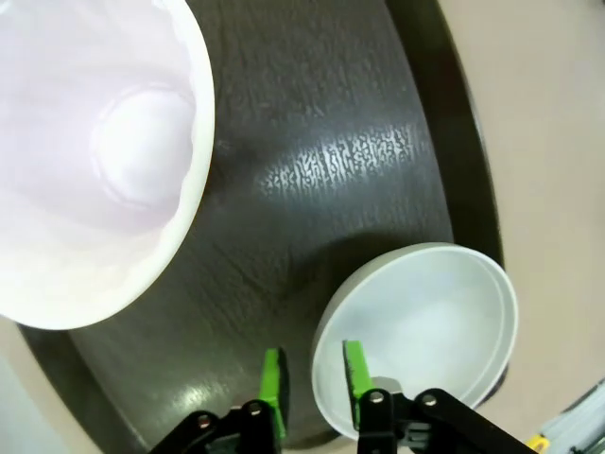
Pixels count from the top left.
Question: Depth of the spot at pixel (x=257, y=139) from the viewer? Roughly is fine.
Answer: roughly 0.17 metres

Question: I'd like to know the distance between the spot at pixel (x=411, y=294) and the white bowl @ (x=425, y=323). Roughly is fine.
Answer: roughly 0.02 metres

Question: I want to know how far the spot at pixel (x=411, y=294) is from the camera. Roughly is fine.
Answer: roughly 0.17 metres

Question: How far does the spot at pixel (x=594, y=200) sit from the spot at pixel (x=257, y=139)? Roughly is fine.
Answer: roughly 0.26 metres

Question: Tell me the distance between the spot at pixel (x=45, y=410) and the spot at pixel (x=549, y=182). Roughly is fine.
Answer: roughly 0.41 metres

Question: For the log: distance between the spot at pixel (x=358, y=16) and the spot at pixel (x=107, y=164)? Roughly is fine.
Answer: roughly 0.15 metres

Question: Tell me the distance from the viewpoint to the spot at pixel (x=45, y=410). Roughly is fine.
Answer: roughly 0.18 metres

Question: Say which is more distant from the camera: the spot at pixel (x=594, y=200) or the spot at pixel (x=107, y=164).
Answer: the spot at pixel (x=594, y=200)

